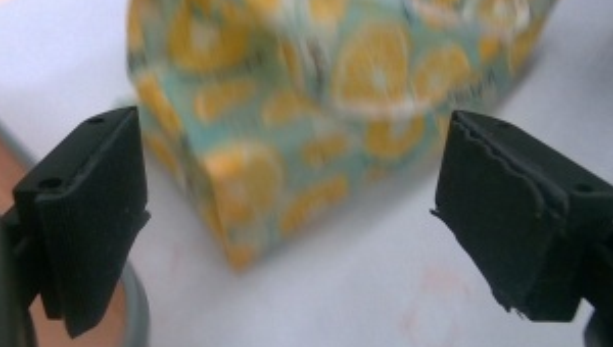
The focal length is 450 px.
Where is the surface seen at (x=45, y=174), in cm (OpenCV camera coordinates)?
(-4.6, 0.0, 7.4)

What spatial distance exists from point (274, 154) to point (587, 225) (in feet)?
0.49

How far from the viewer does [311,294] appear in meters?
0.23

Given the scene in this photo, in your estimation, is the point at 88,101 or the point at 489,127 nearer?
the point at 489,127

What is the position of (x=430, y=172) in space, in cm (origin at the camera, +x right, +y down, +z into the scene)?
(7.7, -0.1, 28.8)

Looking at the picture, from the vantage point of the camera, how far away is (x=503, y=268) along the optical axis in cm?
8.8

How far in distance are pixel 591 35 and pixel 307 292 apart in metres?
0.34

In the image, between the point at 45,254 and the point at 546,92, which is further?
the point at 546,92

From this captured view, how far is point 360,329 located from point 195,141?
0.12 metres

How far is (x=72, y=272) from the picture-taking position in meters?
0.07

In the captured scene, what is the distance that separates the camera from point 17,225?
7.2 centimetres

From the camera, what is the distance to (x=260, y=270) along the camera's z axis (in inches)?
9.24

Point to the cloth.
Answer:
(342, 68)

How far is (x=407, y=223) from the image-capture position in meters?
0.26

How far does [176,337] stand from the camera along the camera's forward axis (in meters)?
0.21

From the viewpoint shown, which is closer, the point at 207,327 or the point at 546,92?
the point at 207,327

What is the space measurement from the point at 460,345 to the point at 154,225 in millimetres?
171

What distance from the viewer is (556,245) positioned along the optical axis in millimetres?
78
